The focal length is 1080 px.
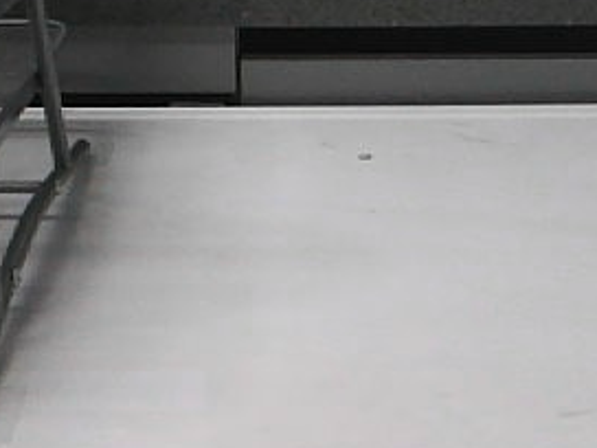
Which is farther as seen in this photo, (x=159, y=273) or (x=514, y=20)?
(x=514, y=20)

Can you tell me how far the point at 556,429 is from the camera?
43.1 centimetres

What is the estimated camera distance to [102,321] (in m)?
0.498

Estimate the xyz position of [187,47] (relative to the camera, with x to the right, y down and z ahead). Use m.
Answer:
(-0.075, -0.119, 0.735)

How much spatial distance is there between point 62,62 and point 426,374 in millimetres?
393

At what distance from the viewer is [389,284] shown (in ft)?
1.751

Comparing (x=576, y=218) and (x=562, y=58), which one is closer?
(x=576, y=218)

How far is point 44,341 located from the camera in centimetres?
48.2

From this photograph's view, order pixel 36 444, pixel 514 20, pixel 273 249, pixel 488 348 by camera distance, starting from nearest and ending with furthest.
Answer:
1. pixel 36 444
2. pixel 488 348
3. pixel 273 249
4. pixel 514 20

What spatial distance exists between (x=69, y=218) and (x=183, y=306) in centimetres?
11.6

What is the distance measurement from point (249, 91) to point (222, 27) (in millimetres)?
51

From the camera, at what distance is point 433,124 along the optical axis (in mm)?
720

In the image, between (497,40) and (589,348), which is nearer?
(589,348)

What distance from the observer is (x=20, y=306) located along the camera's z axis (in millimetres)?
508

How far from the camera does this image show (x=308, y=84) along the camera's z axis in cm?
75.4

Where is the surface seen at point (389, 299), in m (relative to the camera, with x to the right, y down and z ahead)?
(0.044, 0.037, 0.521)

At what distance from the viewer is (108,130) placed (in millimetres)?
703

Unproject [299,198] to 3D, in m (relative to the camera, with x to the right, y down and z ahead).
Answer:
(0.001, -0.014, 0.618)

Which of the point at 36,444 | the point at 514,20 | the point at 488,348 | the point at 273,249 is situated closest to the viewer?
the point at 36,444

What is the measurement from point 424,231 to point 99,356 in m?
0.199

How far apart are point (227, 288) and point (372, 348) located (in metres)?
0.084

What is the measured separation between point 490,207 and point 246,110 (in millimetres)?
202

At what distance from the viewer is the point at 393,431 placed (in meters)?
0.428
